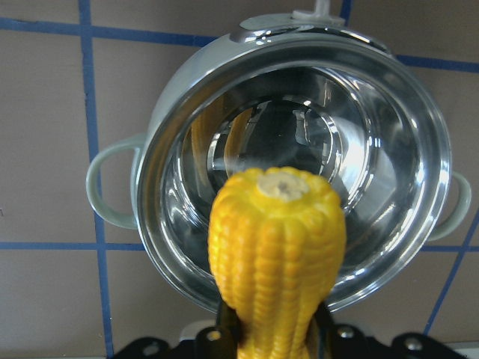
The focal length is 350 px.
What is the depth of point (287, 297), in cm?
11.5
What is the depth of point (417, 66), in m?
0.363
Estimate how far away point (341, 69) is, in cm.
23.3
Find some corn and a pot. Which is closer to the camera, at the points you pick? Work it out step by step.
Corn: at (277, 237), depth: about 10.6 cm
Pot: at (307, 93), depth: about 31.6 cm
Depths: 10.6 < 31.6
Answer: corn
